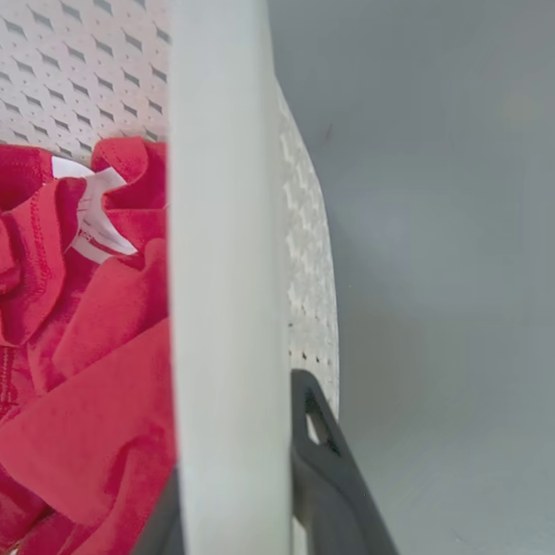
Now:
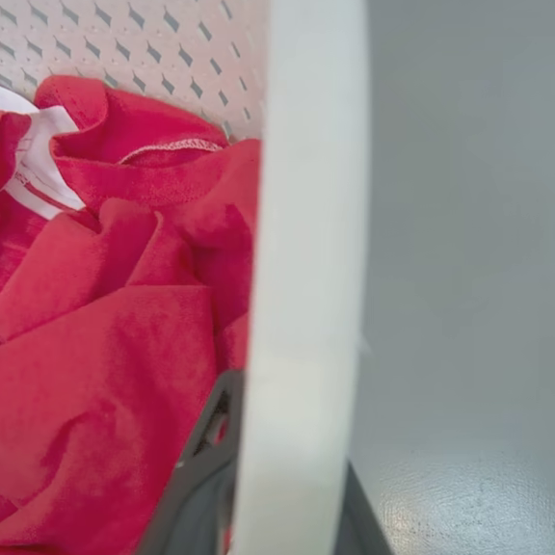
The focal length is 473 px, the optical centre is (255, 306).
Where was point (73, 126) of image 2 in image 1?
[122, 182]
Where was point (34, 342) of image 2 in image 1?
[91, 376]
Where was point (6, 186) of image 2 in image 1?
[72, 243]
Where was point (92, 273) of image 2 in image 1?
[138, 307]
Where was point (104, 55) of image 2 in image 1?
[141, 114]
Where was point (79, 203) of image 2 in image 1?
[131, 249]
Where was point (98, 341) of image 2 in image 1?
[145, 370]
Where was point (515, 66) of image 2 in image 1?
[545, 52]
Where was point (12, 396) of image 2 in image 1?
[74, 426]
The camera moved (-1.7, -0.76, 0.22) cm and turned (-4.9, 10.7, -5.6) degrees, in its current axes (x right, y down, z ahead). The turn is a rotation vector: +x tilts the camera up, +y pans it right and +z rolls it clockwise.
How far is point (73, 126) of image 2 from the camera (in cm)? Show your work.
Match in image 1: (122, 182)
Lens distortion: small
With the camera's turn undone = (122, 182) rotated by (4.9, -10.7, 5.6) degrees = (31, 108)
Disparity in x = 31 - 73 = -42 px
Pixels from centre = 31 - 255 = -224 px
Depth = (focal length · move right - pixels from centre · move ahead) / disparity = (473 · (-1.7) - (-224) · 0.22) / (-42) = (-804.1 - (-49.28)) / (-42) = -754.82 / (-42) = 18.0 cm
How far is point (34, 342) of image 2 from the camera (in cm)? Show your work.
Match in image 1: (91, 376)
Lens distortion: small
With the camera's turn undone = (91, 376) rotated by (4.9, -10.7, 5.6) degrees = (-19, 317)
Disparity in x = -19 - 34 = -53 px
Pixels from centre = -19 - 255 = -274 px
Depth = (focal length · move right - pixels from centre · move ahead) / disparity = (473 · (-1.7) - (-274) · 0.22) / (-53) = (-804.1 - (-60.28)) / (-53) = -743.82 / (-53) = 14.0 cm
